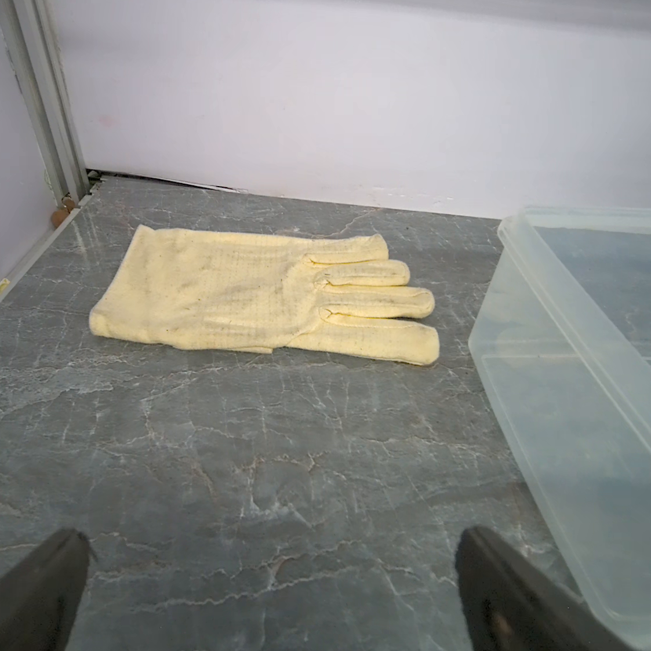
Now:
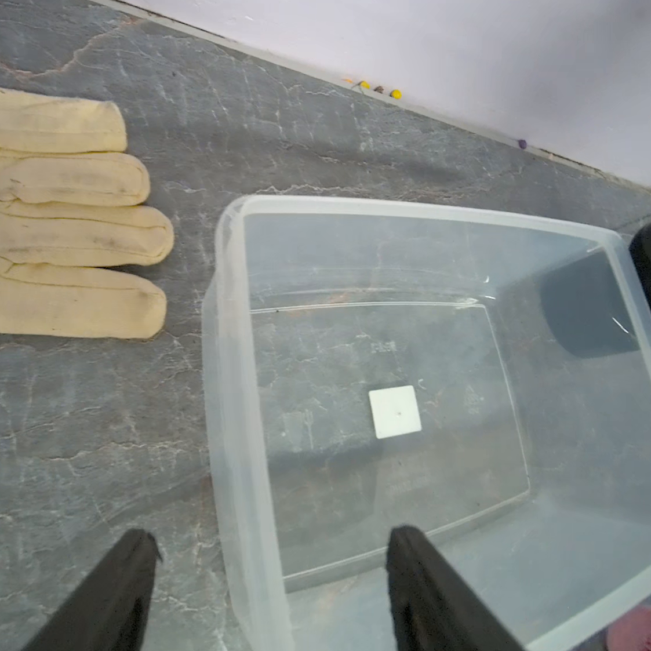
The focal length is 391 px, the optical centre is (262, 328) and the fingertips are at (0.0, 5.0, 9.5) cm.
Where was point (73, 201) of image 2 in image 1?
[362, 283]
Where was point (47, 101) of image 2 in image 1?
[338, 241]
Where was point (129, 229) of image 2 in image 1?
[402, 295]
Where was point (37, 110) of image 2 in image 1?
[334, 244]
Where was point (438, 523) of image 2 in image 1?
out of view
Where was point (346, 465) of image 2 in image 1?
out of view
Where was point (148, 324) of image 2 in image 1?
[430, 349]
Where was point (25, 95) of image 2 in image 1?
[325, 240]
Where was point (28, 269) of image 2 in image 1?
[339, 317]
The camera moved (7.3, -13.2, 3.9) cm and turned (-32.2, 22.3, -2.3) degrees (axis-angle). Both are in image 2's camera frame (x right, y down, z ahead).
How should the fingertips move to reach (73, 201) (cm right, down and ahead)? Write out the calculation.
In image 1: (362, 283)
Lens distortion: small
With the camera's turn undone = (362, 283) rotated by (32.2, -22.3, 2.3) degrees = (216, 19)
Parallax in y = 19 - 201 = -182 px
Pixels from centre = 19 - 328 = -309 px
Depth = (focal length * move down - pixels from centre * move ahead) / parallax = (391 * (-13.2) - (-309) * 3.9) / (-182) = (-5161.2 - (-1205.1)) / (-182) = -3956.1 / (-182) = 21.7 cm
Right of the camera: about -10.5 cm
Down from the camera: about -6.6 cm
From the fingertips = (right, down, depth) - fingertips = (-10.5, -6.6, 21.7) - (0.0, 5.0, 9.5) = (-10.5, -11.6, 12.2) cm
Between the fingers? no
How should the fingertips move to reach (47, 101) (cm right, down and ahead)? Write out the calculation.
In image 1: (338, 241)
Lens distortion: small
With the camera's turn undone = (338, 241) rotated by (32.2, -22.3, 2.3) degrees = (189, -60)
Parallax in y = -60 - 101 = -161 px
Pixels from centre = -60 - 328 = -388 px
Depth = (focal length * move down - pixels from centre * move ahead) / parallax = (391 * (-13.2) - (-388) * 3.9) / (-161) = (-5161.2 - (-1513.2)) / (-161) = -3648 / (-161) = 22.7 cm
Right of the camera: about -12.6 cm
Down from the camera: about -12.4 cm
From the fingertips = (right, down, depth) - fingertips = (-12.6, -12.4, 22.7) - (0.0, 5.0, 9.5) = (-12.6, -17.4, 13.2) cm
Between the fingers? no
